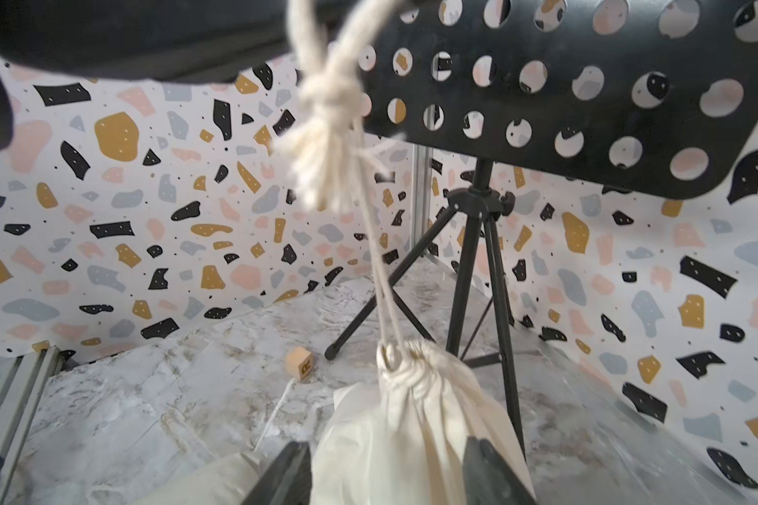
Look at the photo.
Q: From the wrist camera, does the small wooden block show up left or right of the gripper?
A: left
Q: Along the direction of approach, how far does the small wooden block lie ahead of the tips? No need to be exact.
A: about 0.33 meters
